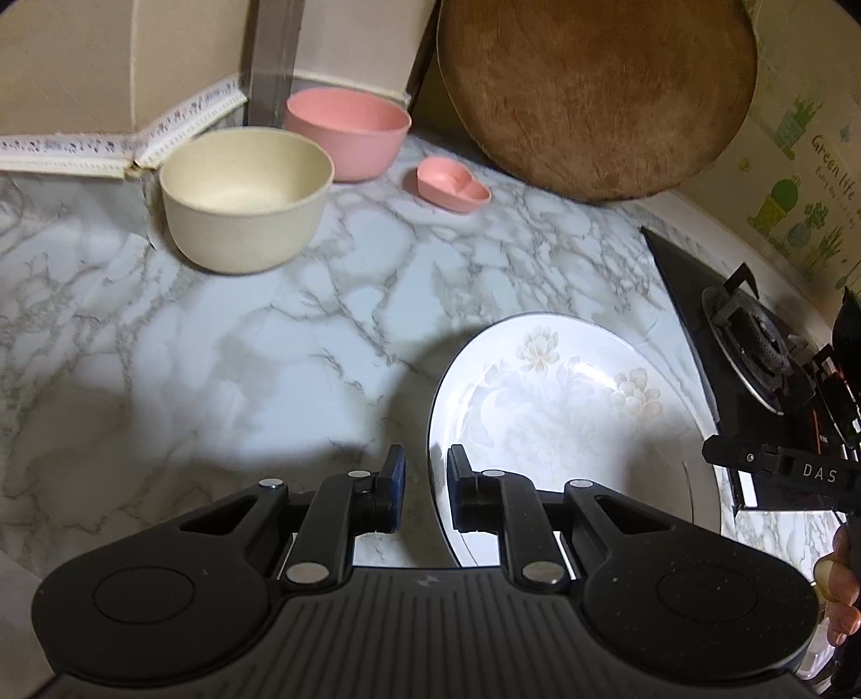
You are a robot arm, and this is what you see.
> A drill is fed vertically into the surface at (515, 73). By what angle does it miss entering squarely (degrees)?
87
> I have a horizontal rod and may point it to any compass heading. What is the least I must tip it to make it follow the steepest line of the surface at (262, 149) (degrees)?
75
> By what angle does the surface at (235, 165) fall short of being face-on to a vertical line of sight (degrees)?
78
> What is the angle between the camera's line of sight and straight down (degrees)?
42
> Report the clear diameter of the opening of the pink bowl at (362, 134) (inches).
3.9
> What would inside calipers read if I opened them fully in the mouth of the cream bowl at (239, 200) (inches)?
4.0
